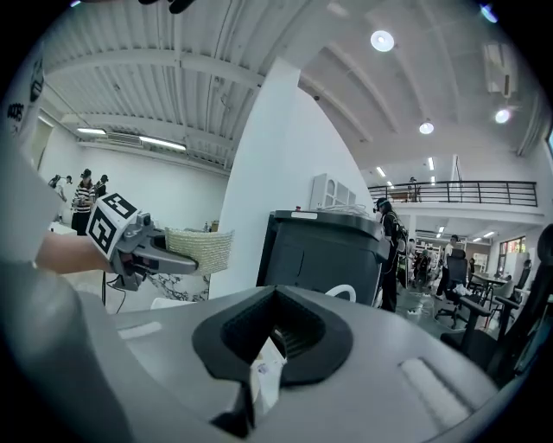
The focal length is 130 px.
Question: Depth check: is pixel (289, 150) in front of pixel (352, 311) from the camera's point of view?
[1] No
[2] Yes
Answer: [1]

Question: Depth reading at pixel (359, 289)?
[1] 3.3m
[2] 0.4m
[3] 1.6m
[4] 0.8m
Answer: [2]

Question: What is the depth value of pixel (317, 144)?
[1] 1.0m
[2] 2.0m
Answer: [2]

